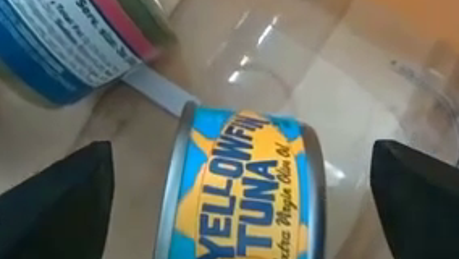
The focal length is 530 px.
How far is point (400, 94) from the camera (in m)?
0.191
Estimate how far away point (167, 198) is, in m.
0.106
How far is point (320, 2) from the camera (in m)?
0.199
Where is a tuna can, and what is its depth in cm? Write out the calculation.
Location: (238, 251)
Edges: (160, 228), (324, 243)
Size in the image = sqrt((324 - 160)^2 + (243 - 228)^2) = 165 px
Actual size ≈ 3.3 cm
Distance = focal length * actual size / size in the image = 530 * 3.3 / 165 = 10.6 cm
